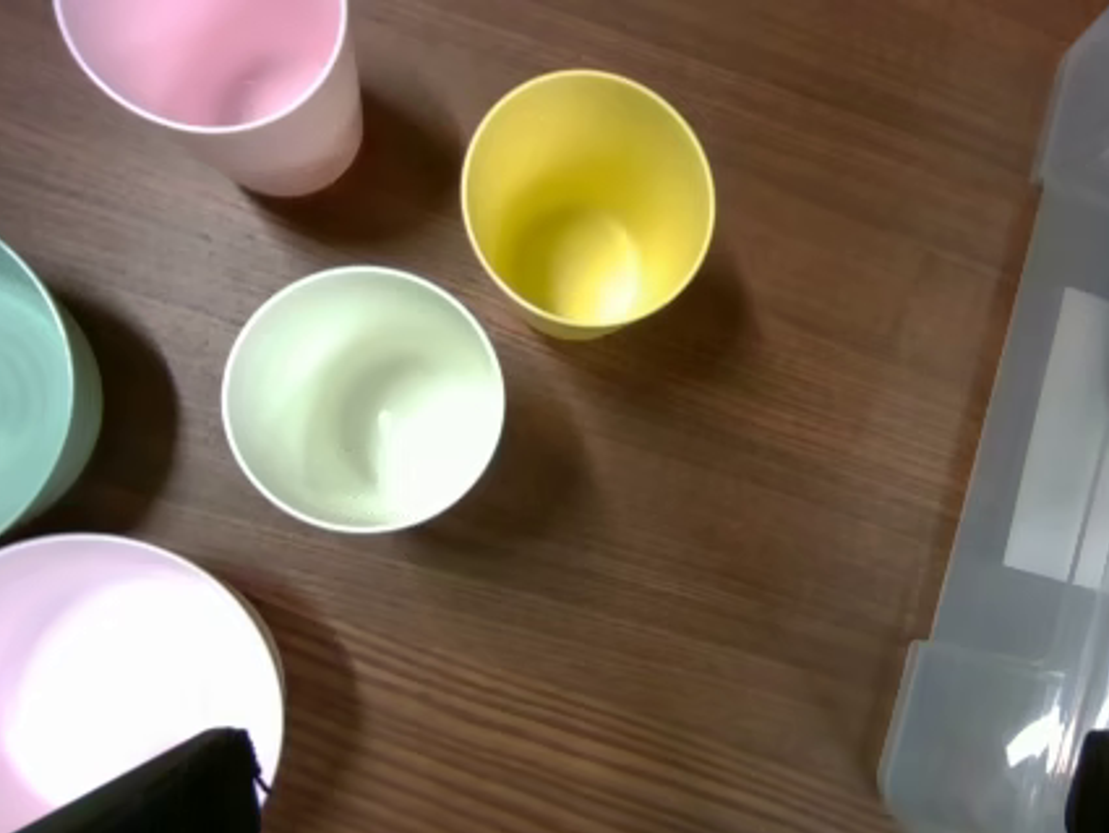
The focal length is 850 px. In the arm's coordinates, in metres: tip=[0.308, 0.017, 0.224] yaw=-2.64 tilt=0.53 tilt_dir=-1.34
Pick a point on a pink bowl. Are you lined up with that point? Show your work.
Pink bowl: at (79, 651)
Spot straight below the gripper: (571, 587)
Offset right in the picture ≈ -0.176 m
Offset up in the picture ≈ -0.024 m
Picture right, in the arm's axes = (cos(yaw), sin(yaw)) = (cos(-2.64), sin(-2.64)) = (-0.877, -0.481)
Picture up, in the arm's axes = (-sin(yaw), cos(yaw)) = (0.481, -0.877)
Move = offset right · picture right + offset up · picture up = -0.176 · (-0.877, -0.481) + (-0.024) · (0.481, -0.877) = (0.143, 0.106) m
Target = tip + move = (0.308, 0.017) + (0.143, 0.106) = (0.451, 0.123) m
Length of the move = √(0.143² + 0.106²) = 0.178 m
Lined up (within 0.02 m)? 0.178 ≥ 0.02, so no
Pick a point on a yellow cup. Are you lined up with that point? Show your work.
Yellow cup: at (591, 181)
Spot straight below the gripper: (571, 587)
Offset right in the picture ≈ 0.003 m
Offset up in the picture ≈ 0.151 m
Picture right, in the arm's axes = (cos(yaw), sin(yaw)) = (cos(-2.64), sin(-2.64)) = (-0.877, -0.481)
Picture up, in the arm's axes = (-sin(yaw), cos(yaw)) = (0.481, -0.877)
Move = offset right · picture right + offset up · picture up = 0.003 · (-0.877, -0.481) + 0.151 · (0.481, -0.877) = (0.070, -0.134) m
Target = tip + move = (0.308, 0.017) + (0.070, -0.134) = (0.378, -0.117) m
Length of the move = √(0.070² + (-0.134)²) = 0.151 m
Lined up (within 0.02 m)? 0.151 ≥ 0.02, so no
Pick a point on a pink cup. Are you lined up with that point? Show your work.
Pink cup: at (230, 69)
Spot straight below the gripper: (571, 587)
Offset right in the picture ≈ -0.131 m
Offset up in the picture ≈ 0.193 m
Picture right, in the arm's axes = (cos(yaw), sin(yaw)) = (cos(-2.64), sin(-2.64)) = (-0.877, -0.481)
Picture up, in the arm's axes = (-sin(yaw), cos(yaw)) = (0.481, -0.877)
Move = offset right · picture right + offset up · picture up = -0.131 · (-0.877, -0.481) + 0.193 · (0.481, -0.877) = (0.208, -0.106) m
Target = tip + move = (0.308, 0.017) + (0.208, -0.106) = (0.516, -0.089) m
Length of the move = √(0.208² + (-0.106)²) = 0.233 m
Lined up (within 0.02 m)? 0.233 ≥ 0.02, so no
